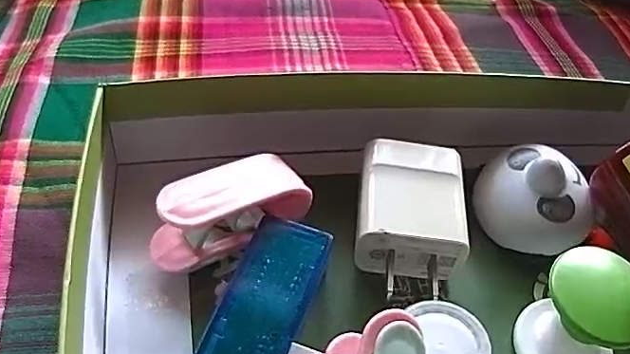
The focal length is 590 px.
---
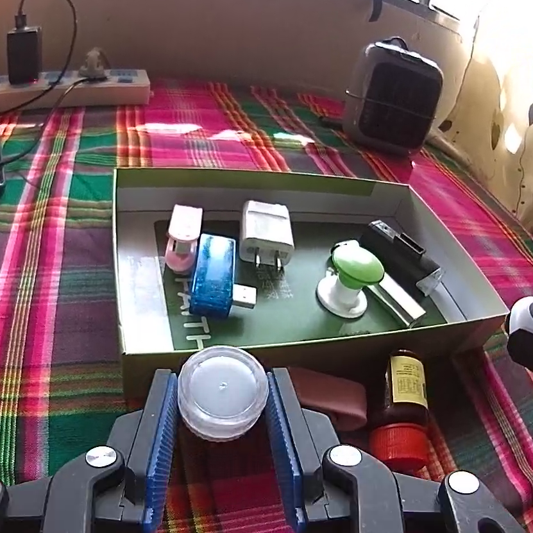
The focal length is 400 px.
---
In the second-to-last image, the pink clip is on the left.
